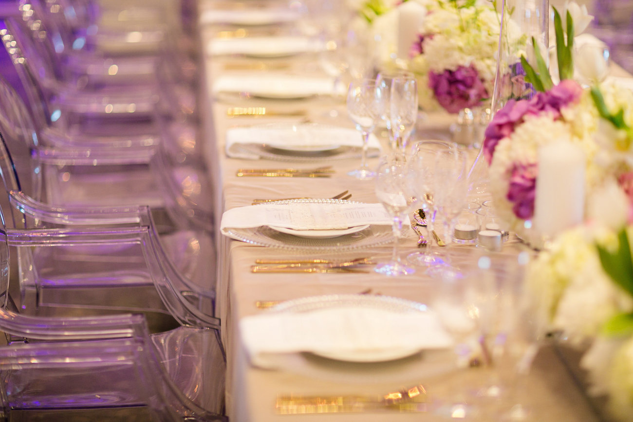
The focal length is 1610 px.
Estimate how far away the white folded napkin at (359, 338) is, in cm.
240.0
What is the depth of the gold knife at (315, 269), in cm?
265.6
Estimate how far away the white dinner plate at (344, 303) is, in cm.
250.3
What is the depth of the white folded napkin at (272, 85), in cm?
377.5
